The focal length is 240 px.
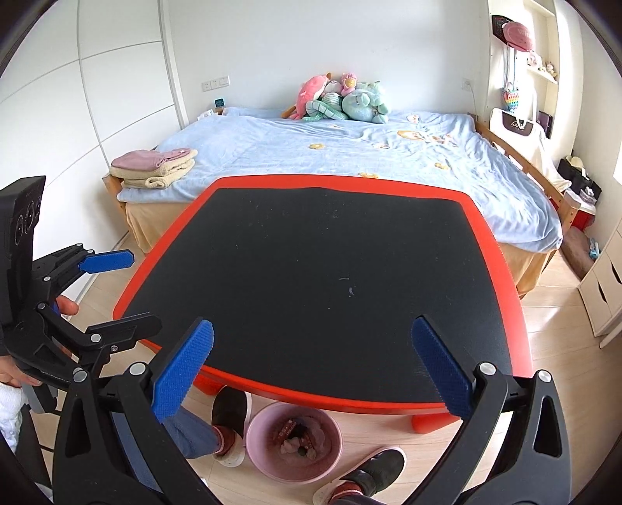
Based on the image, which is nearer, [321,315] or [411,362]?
[411,362]

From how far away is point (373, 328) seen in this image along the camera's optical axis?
298mm

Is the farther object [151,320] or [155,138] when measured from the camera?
[155,138]

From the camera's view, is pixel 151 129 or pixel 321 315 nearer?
pixel 321 315

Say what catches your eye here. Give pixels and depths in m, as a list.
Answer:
- pink bin (256,434): 0.431 m
- table (494,248): 0.374 m

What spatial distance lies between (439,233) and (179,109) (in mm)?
2125

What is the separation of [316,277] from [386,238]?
15.2 cm

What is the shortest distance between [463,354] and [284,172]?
0.766 meters

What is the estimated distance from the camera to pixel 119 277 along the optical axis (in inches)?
40.70

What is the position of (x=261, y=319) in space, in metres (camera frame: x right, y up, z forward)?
(-0.068, -0.095, 0.321)

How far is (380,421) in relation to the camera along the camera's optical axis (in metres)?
0.549

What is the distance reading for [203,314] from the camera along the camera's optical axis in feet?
1.088

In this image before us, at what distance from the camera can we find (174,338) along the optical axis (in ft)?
0.990

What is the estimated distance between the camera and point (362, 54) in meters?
1.123

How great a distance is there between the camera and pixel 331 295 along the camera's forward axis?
1.124ft

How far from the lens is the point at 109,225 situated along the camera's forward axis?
3.787 feet

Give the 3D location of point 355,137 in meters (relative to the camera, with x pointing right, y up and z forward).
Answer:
(0.213, 0.533, 1.018)

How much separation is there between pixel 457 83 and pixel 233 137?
1.468 m
